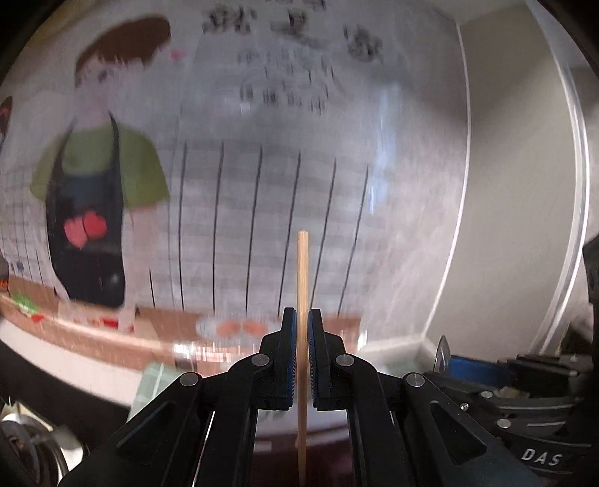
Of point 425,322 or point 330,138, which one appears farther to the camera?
point 425,322

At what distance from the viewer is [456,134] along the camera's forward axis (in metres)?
0.259

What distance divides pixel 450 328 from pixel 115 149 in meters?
0.531

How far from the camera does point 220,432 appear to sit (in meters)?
0.044

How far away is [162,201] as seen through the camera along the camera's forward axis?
0.212 meters

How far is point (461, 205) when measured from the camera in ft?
0.973

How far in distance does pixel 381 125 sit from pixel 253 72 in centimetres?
16.1

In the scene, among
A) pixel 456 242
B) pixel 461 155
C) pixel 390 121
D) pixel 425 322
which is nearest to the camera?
pixel 390 121

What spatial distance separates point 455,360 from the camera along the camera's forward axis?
12.3cm

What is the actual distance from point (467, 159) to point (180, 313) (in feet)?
1.558

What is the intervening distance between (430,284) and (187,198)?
14.33 inches

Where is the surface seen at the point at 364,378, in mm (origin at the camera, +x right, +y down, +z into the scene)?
(22, 43, 68)

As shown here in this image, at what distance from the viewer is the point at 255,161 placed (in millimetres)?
223

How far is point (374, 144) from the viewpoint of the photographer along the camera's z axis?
24.2cm

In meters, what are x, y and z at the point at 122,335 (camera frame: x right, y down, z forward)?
(-0.256, 0.118, 0.242)

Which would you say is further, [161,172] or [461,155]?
[461,155]

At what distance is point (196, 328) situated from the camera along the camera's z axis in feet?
0.870

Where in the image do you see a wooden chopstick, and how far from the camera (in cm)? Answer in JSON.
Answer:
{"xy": [302, 270], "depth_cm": 12.6}

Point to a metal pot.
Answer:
(23,442)
